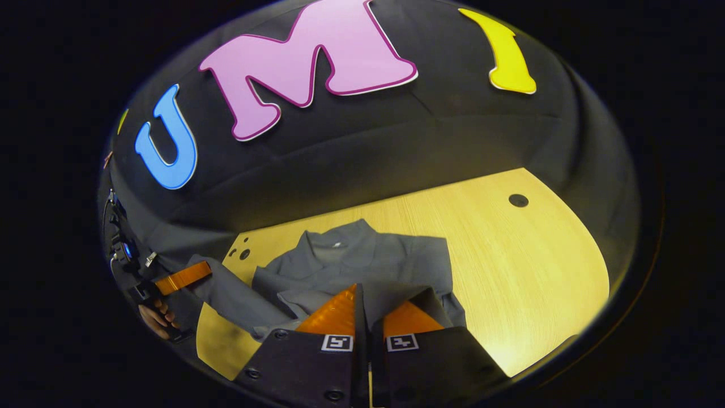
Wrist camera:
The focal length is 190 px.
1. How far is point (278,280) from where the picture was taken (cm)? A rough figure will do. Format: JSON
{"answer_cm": 35}
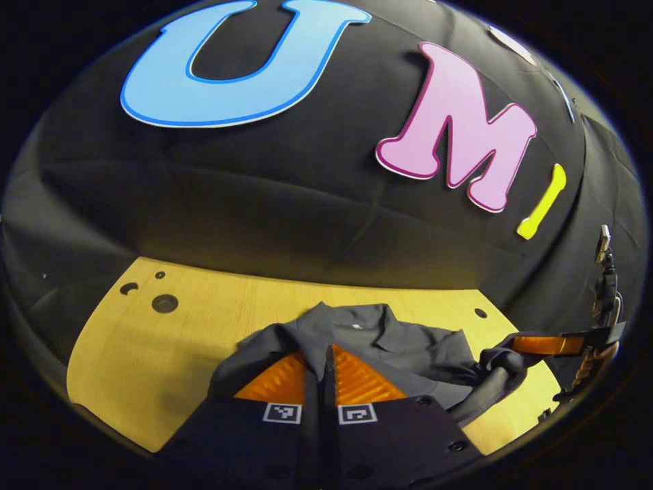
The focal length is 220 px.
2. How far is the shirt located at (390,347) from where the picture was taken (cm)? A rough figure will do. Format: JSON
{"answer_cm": 37}
